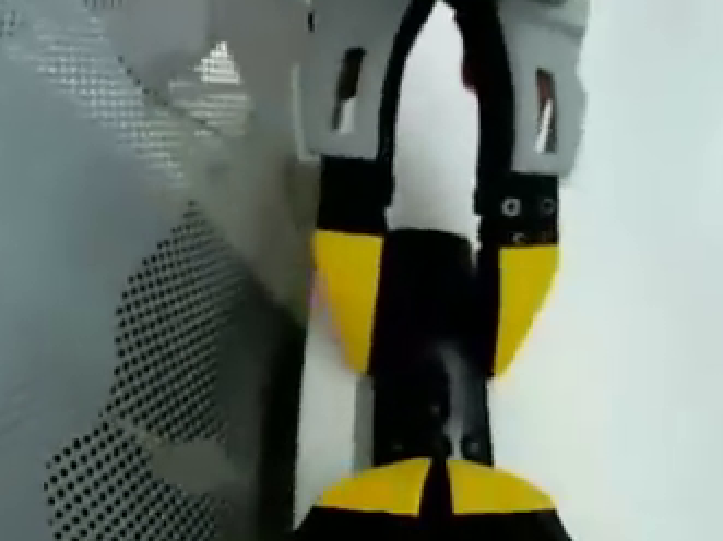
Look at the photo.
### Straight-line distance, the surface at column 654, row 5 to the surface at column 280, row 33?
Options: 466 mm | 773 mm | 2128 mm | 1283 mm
466 mm

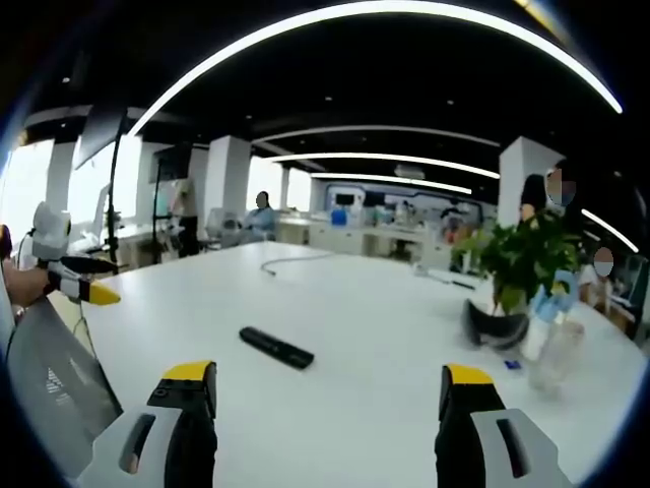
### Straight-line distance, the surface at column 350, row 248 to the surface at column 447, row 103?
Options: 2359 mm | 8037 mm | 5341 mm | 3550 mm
2359 mm

